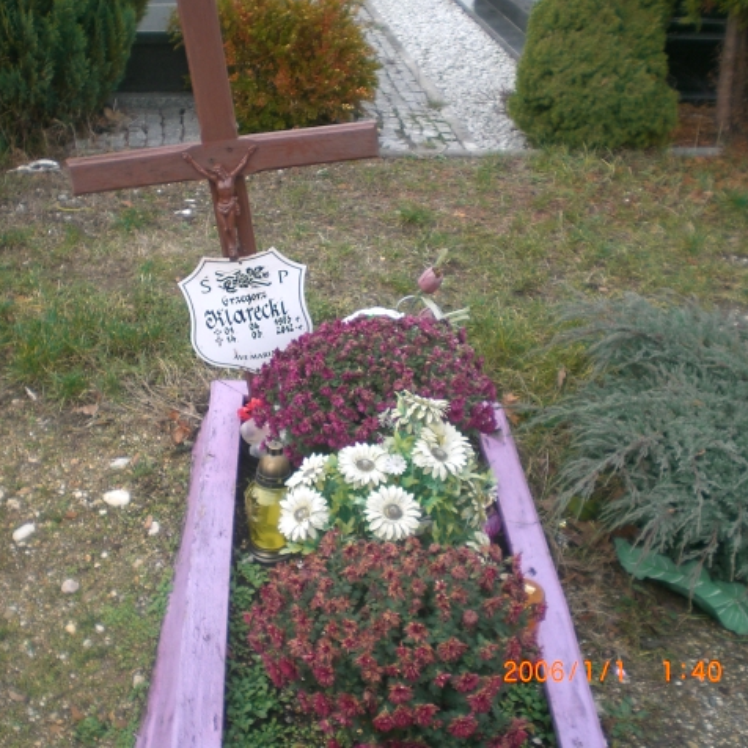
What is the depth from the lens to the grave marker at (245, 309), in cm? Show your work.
Opposite edges: (178, 286), (305, 286)
Real size parallel to the image plane ≈ 31.5 cm
Size in the image = 305 - 178 = 127 px
Focal length ≈ 1100 px
Depth = focal length · real size / size in the image = 1100 · 31.5 / 127 = 272.8 cm
